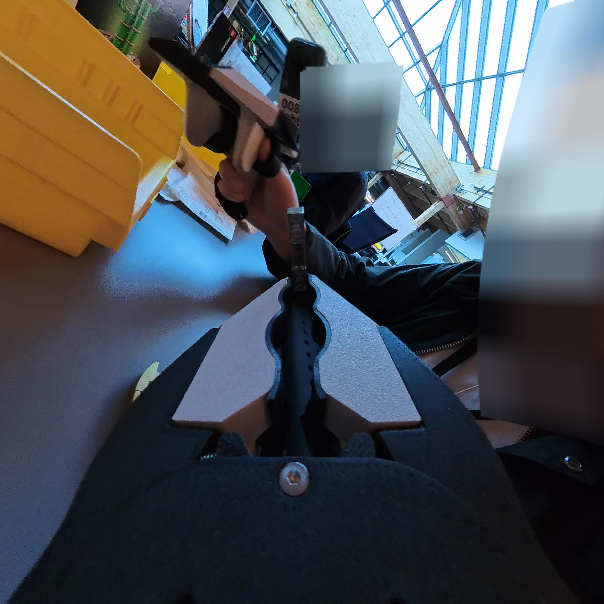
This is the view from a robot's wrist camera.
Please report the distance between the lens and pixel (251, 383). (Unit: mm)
74 millimeters or so.
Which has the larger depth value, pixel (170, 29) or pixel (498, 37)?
Looks like pixel (498, 37).
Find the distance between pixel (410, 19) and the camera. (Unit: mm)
Looks like 4964 millimeters.
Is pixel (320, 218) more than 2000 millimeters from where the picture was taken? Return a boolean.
false
